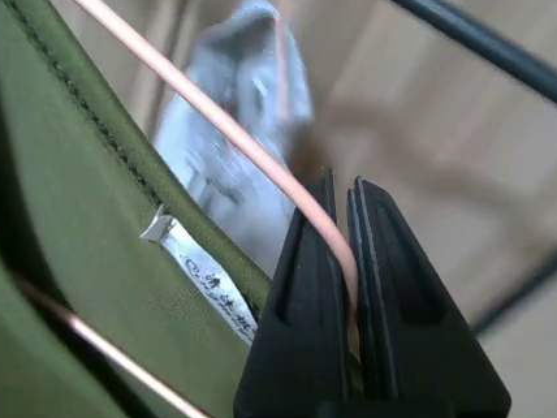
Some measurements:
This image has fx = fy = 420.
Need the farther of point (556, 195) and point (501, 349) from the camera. Ranking point (556, 195) and point (501, 349) by depth, the farther comes out as point (501, 349).
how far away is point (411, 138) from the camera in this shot Seen from the camera, point (411, 138) lies at a depth of 59.1 centimetres.
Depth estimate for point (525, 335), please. Point (525, 335) is at a depth of 69.0 centimetres.
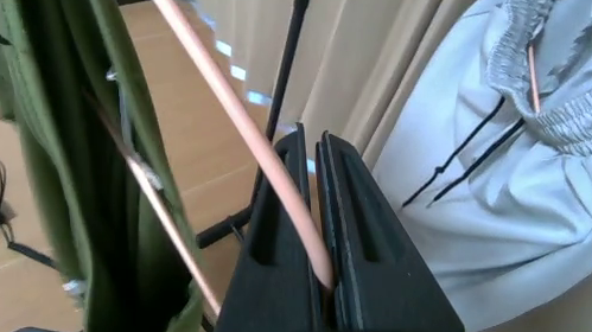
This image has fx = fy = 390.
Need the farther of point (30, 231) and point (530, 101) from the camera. Ranking point (30, 231) and point (530, 101) by depth, the farther comes out as point (30, 231).
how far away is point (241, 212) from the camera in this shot Seen from the camera, point (241, 212) lies at a depth of 120.8 centimetres.
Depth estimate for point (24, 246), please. Point (24, 246) is at a depth of 103.8 centimetres.
